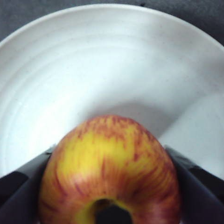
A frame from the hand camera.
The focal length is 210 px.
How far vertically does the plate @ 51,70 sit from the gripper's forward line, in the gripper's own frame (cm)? up 4.9 centimetres
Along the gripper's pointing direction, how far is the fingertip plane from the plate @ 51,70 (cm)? 1.7 centimetres
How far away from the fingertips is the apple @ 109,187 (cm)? 5.6 centimetres
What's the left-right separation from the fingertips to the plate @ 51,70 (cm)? left 3.7 centimetres
